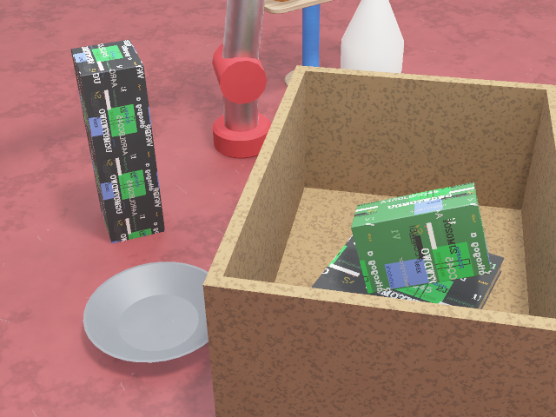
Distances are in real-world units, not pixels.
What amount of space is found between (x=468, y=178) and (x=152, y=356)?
44.6 centimetres

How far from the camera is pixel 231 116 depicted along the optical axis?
3.461ft

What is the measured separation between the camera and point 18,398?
0.736m

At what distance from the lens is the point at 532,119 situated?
0.888 meters

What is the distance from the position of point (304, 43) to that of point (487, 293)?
0.546m

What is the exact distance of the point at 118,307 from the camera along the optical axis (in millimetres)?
824

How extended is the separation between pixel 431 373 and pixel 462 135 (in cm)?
38.8

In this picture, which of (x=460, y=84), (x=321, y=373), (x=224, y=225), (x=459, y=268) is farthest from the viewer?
(x=224, y=225)

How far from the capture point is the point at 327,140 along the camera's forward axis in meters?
0.961

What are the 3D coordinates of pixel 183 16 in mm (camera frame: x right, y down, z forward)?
(-182, -370, 1491)

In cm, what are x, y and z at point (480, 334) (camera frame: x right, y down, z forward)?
(15.2, 9.4, 57.9)

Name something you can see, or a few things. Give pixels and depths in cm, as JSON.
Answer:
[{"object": "plate", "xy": [148, 313], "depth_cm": 82.2}]

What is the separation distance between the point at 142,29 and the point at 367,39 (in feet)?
2.167

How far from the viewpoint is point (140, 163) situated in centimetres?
87.7

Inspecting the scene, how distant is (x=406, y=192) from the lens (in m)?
0.982

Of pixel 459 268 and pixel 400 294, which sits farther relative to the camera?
pixel 400 294

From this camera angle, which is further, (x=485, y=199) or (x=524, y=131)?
(x=485, y=199)

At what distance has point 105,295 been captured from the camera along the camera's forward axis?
825 millimetres
